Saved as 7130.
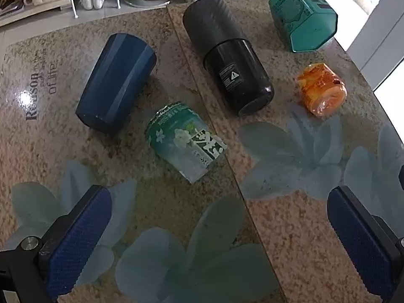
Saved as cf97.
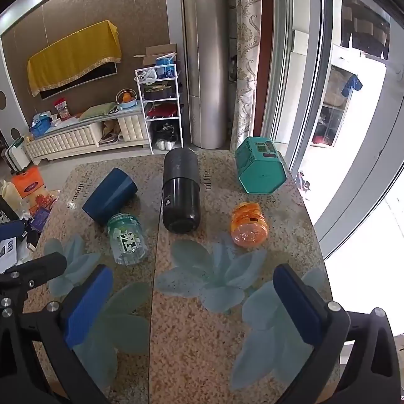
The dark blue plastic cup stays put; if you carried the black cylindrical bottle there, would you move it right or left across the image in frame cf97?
left
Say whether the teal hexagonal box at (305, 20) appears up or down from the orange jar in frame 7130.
up
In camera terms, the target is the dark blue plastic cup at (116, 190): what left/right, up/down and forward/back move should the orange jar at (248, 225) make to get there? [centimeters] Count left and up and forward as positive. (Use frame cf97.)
[+25.1, +6.6, +7.5]
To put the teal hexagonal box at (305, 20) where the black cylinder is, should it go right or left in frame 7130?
left
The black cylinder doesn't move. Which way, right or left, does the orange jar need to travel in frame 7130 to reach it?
left
